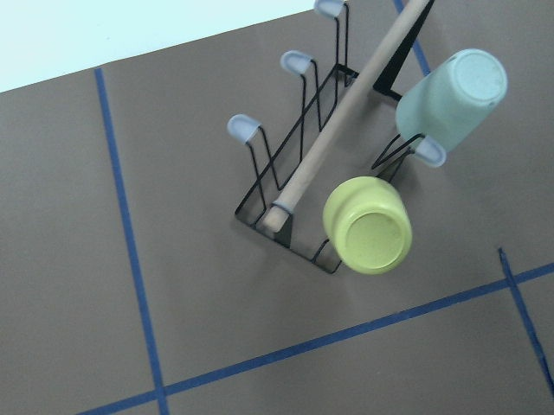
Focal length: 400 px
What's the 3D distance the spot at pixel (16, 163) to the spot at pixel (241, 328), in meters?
About 0.338 m apart.
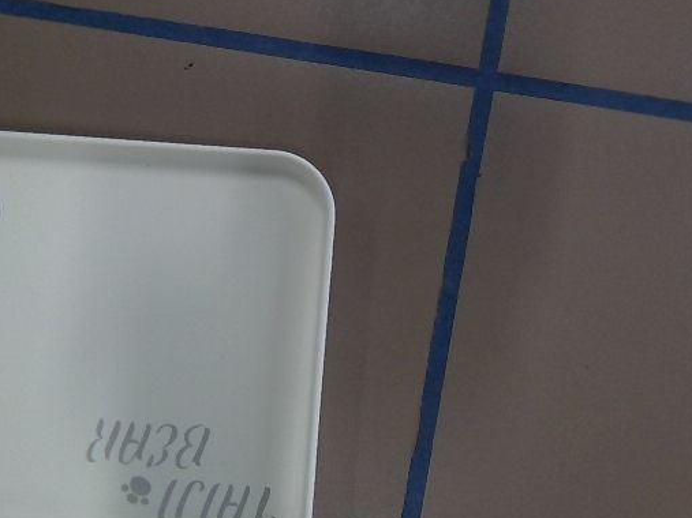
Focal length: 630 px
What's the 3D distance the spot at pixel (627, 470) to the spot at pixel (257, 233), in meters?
About 0.237 m apart.
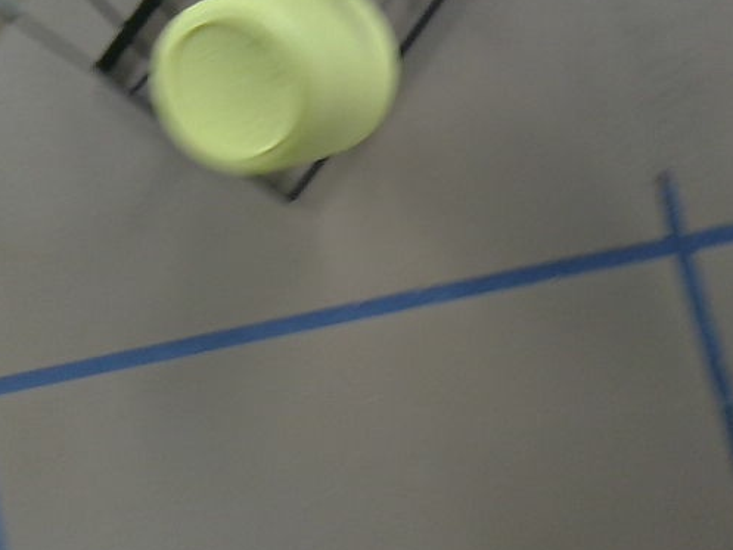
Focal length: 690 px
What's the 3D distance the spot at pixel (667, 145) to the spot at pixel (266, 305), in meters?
About 0.230 m apart.
